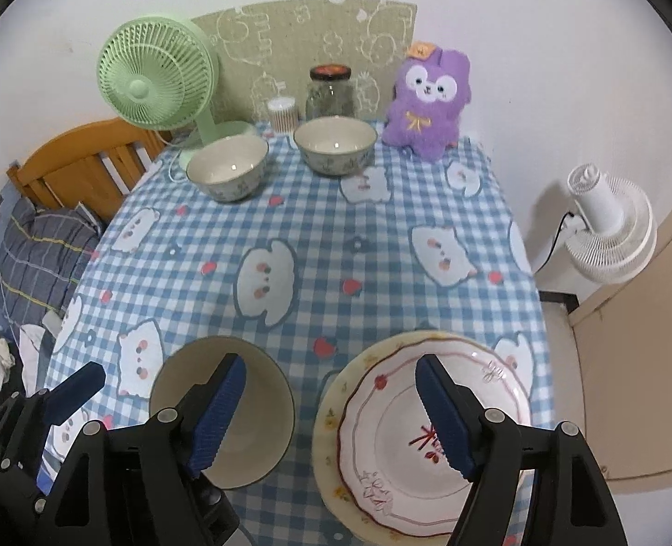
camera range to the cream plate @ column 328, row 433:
20.4 centimetres
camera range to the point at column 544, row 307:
109.2 centimetres
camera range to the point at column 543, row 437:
6.0 centimetres
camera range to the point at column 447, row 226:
38.2 centimetres
